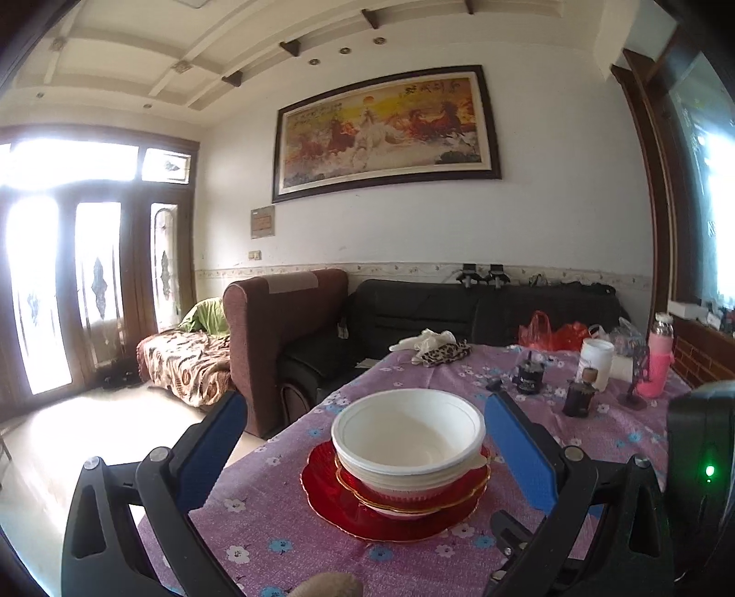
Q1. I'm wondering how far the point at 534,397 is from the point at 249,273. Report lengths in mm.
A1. ~2676 millimetres

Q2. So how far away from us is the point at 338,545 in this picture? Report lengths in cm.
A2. Somewhere near 21 centimetres.

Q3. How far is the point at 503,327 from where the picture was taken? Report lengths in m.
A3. That's 1.48 metres.

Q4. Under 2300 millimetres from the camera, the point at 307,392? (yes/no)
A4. yes

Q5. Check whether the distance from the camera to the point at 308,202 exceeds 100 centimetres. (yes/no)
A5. yes

